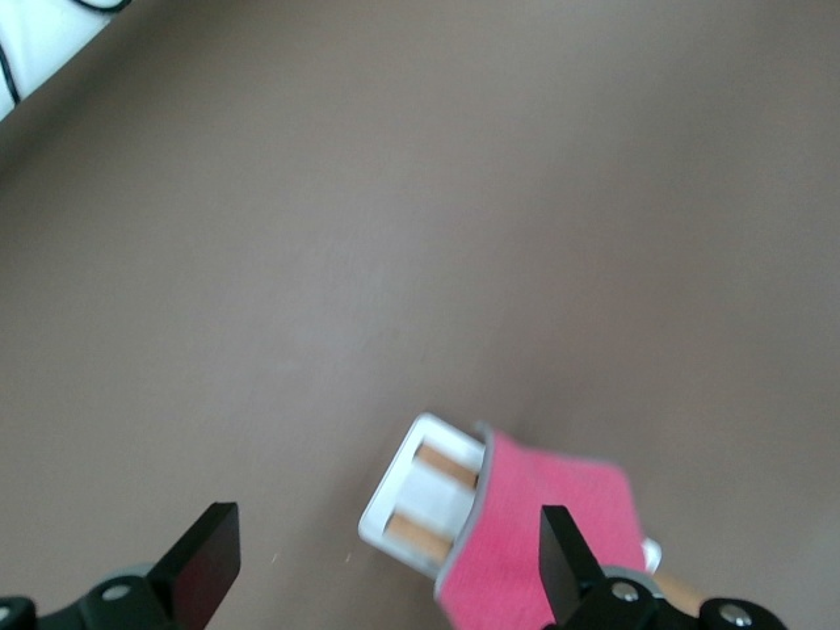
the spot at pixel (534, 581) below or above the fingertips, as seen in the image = below
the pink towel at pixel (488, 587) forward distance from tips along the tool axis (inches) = 4.2
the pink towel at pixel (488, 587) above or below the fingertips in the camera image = below
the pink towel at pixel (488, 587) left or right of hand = right
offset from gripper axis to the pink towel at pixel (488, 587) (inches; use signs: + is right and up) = 1.8, -3.7
